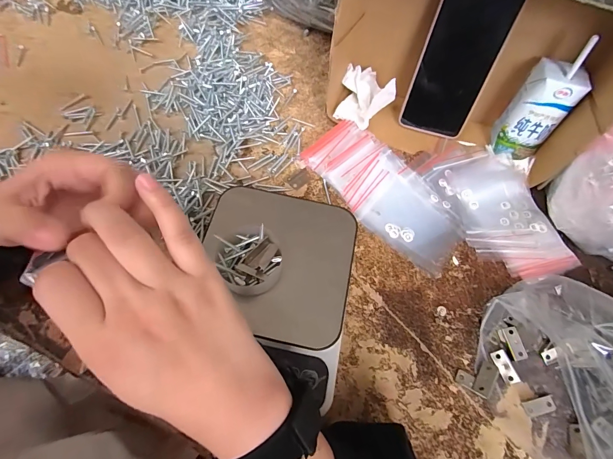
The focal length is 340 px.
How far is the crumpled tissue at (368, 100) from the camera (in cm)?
42.1
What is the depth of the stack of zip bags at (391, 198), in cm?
37.6
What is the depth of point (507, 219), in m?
0.38
